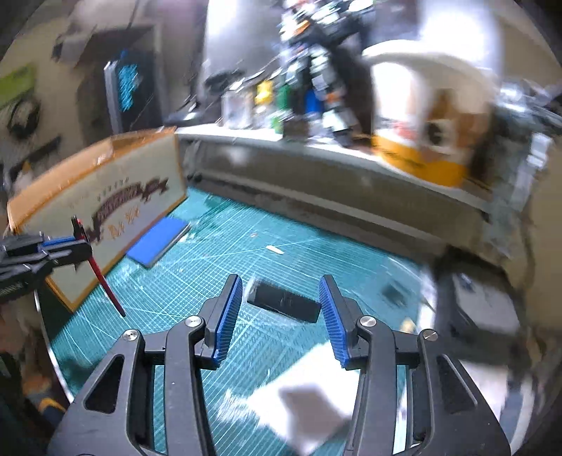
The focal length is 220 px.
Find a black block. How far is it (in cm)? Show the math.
Pixel: (284, 302)
Edge pixels: (279, 314), (288, 290)
Span in the image = √((288 - 279)² + (314 - 290)²) = 26 px
Actual span ≈ 1.5 cm
Distance = focal length · actual span / span in the image = 220 · 1.5 / 26 = 12.7 cm
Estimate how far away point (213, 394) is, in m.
0.152
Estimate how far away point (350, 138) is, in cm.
27.7
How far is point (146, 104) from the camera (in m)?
0.460
